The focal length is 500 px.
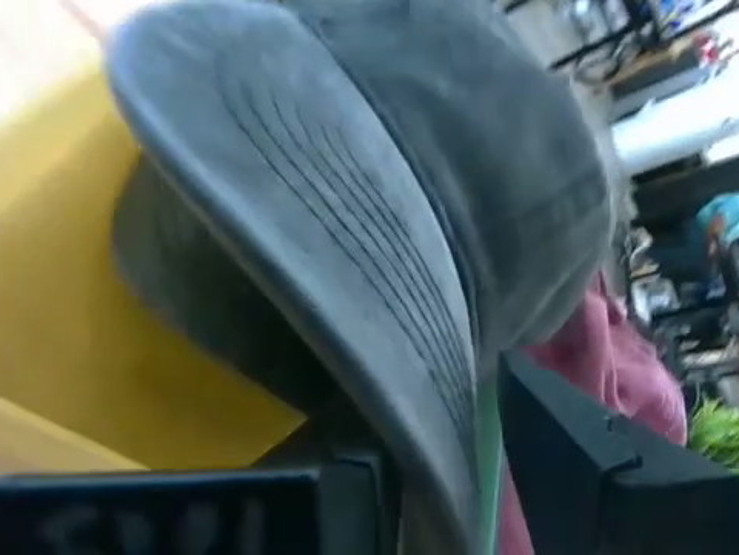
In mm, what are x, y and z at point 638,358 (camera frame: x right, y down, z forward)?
(158, 47, 278)

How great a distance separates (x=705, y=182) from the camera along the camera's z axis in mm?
3818

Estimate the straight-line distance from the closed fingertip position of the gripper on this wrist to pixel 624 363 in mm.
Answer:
204

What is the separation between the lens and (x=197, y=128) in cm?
9.0

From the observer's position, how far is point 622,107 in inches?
168.83

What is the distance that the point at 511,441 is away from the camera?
91mm

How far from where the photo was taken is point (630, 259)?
13.625ft

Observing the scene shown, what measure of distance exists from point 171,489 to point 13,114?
0.17m

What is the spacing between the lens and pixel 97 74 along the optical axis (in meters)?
0.18

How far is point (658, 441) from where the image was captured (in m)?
0.06

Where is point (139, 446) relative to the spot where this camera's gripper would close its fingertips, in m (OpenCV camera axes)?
(-0.091, 0.032, 0.051)

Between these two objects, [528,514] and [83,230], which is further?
[83,230]

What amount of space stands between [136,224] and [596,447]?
0.15m

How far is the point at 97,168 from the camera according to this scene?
6.81 inches

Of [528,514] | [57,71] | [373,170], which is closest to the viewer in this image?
[528,514]

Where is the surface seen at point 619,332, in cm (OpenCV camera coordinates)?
(14.9, 3.2, 28.3)

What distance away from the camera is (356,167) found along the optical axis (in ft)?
0.35

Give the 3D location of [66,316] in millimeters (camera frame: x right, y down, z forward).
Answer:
(-89, 12, 154)

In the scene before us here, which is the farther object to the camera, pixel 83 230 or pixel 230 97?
pixel 83 230

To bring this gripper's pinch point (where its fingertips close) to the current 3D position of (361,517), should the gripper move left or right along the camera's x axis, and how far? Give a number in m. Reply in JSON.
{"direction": "left", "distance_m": 0.021}

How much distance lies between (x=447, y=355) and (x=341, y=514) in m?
0.06

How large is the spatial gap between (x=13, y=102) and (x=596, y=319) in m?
0.25

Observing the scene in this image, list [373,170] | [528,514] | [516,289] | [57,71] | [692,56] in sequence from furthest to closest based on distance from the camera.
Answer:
[692,56] > [57,71] > [516,289] > [373,170] > [528,514]

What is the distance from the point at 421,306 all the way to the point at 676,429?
9.95 inches

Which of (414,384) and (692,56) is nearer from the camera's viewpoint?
(414,384)

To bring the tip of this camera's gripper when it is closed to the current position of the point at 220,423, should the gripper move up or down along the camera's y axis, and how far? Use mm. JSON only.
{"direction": "down", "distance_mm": 32}

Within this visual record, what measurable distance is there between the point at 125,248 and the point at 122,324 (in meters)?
0.02
